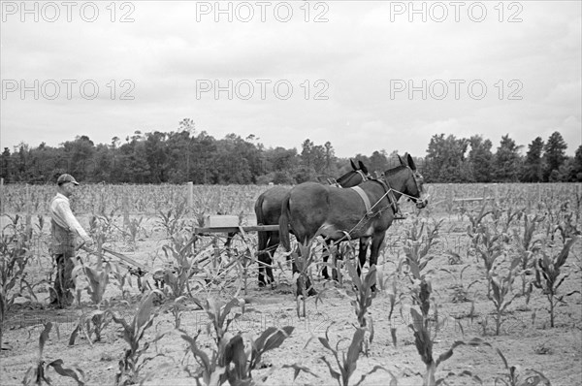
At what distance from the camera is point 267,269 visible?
8.29 metres

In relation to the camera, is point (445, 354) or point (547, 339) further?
point (547, 339)

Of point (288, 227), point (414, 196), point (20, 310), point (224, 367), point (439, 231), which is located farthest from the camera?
point (439, 231)

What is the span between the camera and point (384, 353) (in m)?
4.97

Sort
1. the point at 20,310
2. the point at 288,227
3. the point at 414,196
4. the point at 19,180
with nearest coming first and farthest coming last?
the point at 20,310
the point at 288,227
the point at 414,196
the point at 19,180

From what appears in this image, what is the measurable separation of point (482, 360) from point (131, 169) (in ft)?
120

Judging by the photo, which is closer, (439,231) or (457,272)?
(457,272)

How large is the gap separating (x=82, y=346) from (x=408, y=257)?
3.85 metres

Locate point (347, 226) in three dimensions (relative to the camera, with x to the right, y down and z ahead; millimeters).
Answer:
(859, 506, 8070)

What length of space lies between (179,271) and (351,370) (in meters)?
2.95

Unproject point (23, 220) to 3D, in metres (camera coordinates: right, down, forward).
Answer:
(-8.86, 0.92, 17.69)

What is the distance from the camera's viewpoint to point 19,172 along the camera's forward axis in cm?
3300

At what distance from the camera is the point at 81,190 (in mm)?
24922

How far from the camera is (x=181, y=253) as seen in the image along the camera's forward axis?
6289 mm

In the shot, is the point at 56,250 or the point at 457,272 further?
the point at 457,272

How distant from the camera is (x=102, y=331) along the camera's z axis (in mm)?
5742

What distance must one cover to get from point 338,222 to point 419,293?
9.89ft

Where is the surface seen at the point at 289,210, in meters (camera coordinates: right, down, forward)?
(-0.02, 0.26, 7.80)

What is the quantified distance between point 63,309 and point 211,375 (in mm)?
4111

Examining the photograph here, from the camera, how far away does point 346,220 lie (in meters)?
8.04

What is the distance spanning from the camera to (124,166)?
38.7m

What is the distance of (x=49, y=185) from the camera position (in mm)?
25672

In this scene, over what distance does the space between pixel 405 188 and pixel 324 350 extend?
193 inches
